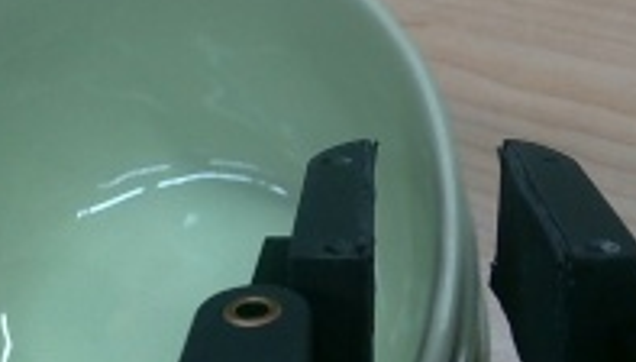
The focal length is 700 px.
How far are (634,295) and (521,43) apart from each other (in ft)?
0.606

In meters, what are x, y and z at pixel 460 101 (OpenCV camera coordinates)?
(0.048, -0.027, 0.233)

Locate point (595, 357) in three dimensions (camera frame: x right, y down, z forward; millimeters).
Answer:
(30, 19, 73)

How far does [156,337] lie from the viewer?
19.0cm

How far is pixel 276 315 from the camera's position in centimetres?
7.0

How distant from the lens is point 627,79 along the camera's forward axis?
223 mm

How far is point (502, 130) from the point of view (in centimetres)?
22.3

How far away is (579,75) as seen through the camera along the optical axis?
0.750 feet

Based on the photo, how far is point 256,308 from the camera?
0.237 ft

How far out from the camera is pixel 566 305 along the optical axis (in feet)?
0.237

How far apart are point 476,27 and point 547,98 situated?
0.041 m

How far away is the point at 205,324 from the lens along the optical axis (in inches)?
2.70

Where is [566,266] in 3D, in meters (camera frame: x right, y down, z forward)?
(0.026, 0.009, 0.072)

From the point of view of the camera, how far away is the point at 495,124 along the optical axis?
22.5 cm
